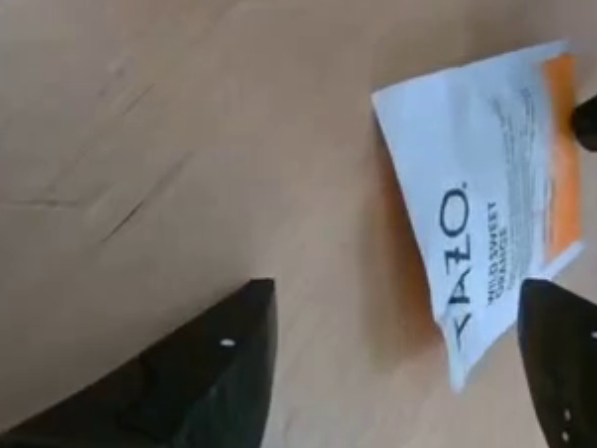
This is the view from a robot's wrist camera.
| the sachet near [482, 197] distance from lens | 137 mm |
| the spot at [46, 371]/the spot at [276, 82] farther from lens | The spot at [276, 82] |
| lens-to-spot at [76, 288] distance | 85 mm |
